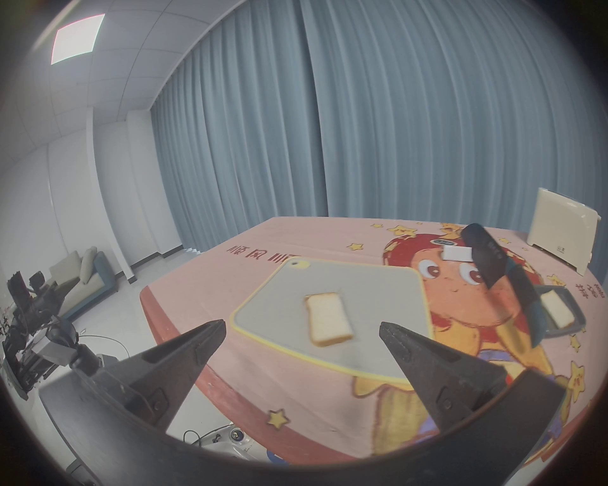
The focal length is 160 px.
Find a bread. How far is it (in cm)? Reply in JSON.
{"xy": [327, 319], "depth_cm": 18.7}
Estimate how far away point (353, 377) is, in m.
0.125
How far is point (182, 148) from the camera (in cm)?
161.3
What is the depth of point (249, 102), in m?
1.033
